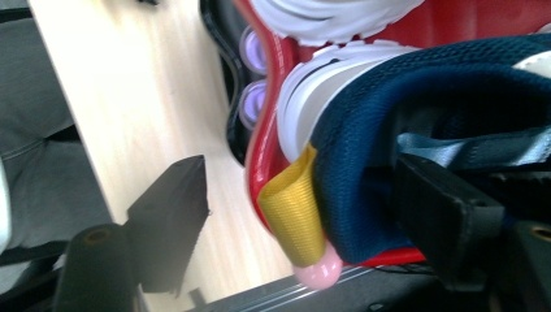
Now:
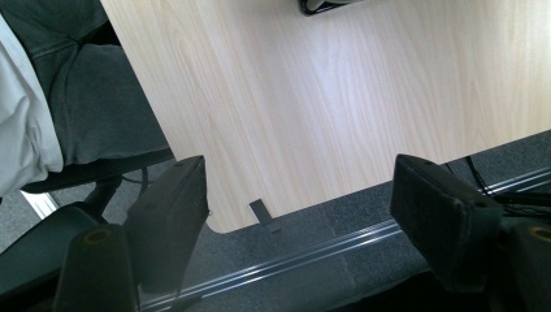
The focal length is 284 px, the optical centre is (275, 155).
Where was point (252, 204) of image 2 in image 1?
[191, 292]
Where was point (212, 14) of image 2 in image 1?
[172, 152]
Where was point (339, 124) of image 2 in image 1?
[263, 232]
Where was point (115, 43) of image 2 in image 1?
[78, 143]
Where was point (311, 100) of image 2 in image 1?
[243, 215]
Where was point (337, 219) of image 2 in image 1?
hidden
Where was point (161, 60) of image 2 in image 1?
[126, 181]
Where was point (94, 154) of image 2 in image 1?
[44, 239]
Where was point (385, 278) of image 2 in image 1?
out of view
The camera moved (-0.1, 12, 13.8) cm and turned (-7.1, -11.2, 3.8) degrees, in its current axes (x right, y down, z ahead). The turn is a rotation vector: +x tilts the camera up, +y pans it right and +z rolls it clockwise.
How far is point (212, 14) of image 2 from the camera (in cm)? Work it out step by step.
In image 1: (172, 152)
Lens distortion: small
With the camera's turn undone = (172, 152) rotated by (7.1, 11.2, -3.8) degrees = (230, 122)
Parallax in y = 122 - 14 = 108 px
Pixels from centre = 122 - 155 = -33 px
Depth = (focal length × move down - pixels from centre × move ahead) / parallax = (284 × 12 - (-33) × 13.8) / 108 = (3408 - (-455.4)) / 108 = 3863.4 / 108 = 35.8 cm
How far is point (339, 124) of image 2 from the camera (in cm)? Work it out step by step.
In image 1: (263, 232)
Lens distortion: small
With the camera's turn undone = (263, 232) rotated by (7.1, 11.2, -3.8) degrees = (322, 195)
Parallax in y = 195 - 124 = 71 px
Pixels from centre = 195 - 155 = 40 px
Depth = (focal length × move down - pixels from centre × move ahead) / parallax = (284 × 12 - 40 × 13.8) / 71 = (3408 - 552) / 71 = 2856 / 71 = 40.2 cm
